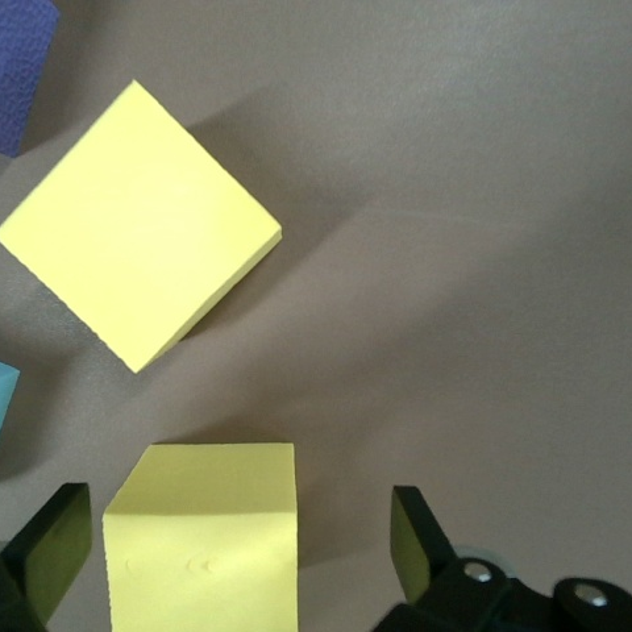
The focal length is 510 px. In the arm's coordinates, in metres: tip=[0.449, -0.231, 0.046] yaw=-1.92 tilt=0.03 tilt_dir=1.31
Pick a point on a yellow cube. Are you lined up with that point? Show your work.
Yellow cube: pixel (202, 540)
Spot straight below the gripper: (240, 514)
Error right in the image ≈ -0.012 m
Error up in the image ≈ -0.004 m
Image right, in the arm's axes = (cos(yaw), sin(yaw)) = (cos(-1.92), sin(-1.92)) = (-0.342, -0.940)
Image up, in the arm's axes = (-sin(yaw), cos(yaw)) = (0.940, -0.342)
Move = error right × image right + error up × image up = -0.012 × (-0.342, -0.940) + (-0.004) × (0.940, -0.342) = (0.000, 0.013) m
Goal = tip + move = (0.449, -0.231) + (0.000, 0.013) = (0.449, -0.218) m
Length of the move = √(0.000² + 0.013²) = 0.013 m
Lined up (within 0.02 m)? 0.013 < 0.02, so yes
